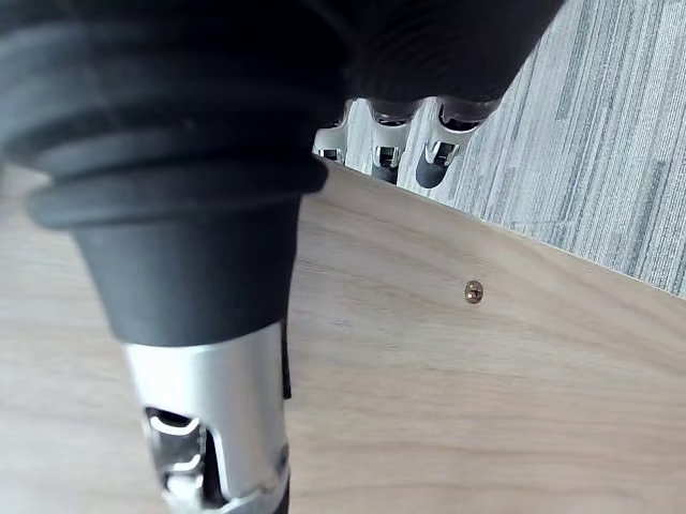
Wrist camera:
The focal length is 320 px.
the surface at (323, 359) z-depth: 11.9 cm
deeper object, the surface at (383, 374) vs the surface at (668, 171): The surface at (668, 171)
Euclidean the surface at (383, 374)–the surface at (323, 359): 2.7 cm
